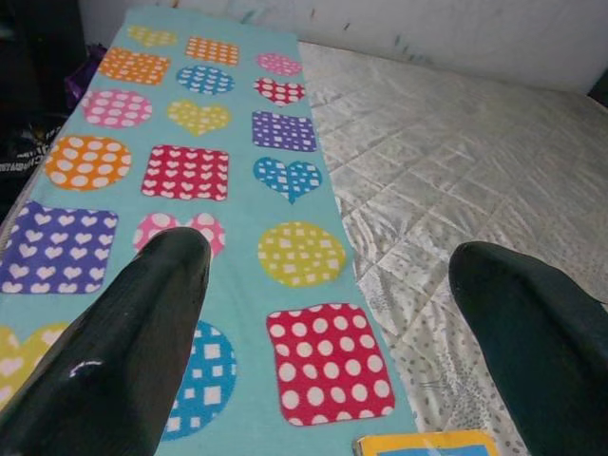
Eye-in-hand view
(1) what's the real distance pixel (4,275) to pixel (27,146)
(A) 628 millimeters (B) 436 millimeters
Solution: A
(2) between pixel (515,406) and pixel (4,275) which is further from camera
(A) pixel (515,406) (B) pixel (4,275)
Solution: B
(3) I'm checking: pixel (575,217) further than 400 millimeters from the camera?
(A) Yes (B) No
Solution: A
